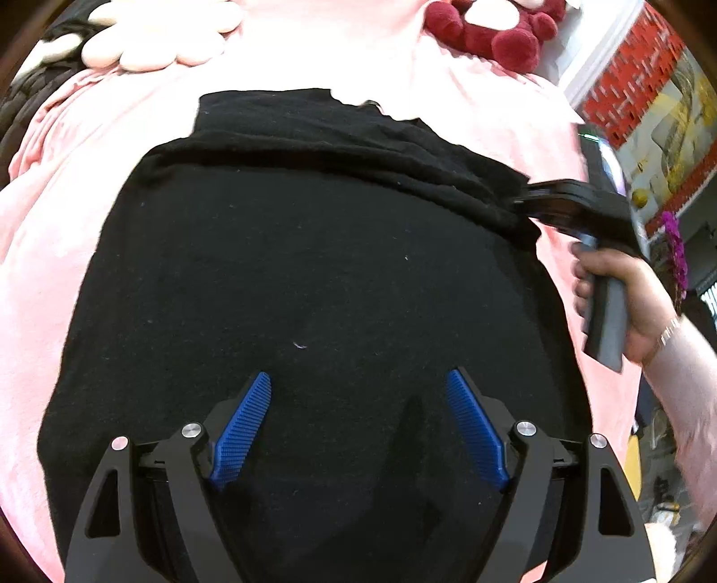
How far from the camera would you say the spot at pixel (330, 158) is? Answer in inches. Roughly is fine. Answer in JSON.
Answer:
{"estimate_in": 7}
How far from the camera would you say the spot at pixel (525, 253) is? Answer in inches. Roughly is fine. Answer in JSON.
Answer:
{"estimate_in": 9}
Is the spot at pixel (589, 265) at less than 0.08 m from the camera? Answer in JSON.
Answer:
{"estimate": false}
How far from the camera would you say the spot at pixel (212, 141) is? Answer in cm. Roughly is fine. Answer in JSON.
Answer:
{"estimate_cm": 15}
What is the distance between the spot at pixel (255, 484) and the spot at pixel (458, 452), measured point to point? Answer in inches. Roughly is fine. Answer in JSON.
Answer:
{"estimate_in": 4}
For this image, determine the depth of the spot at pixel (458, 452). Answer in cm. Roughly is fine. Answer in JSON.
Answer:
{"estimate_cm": 13}
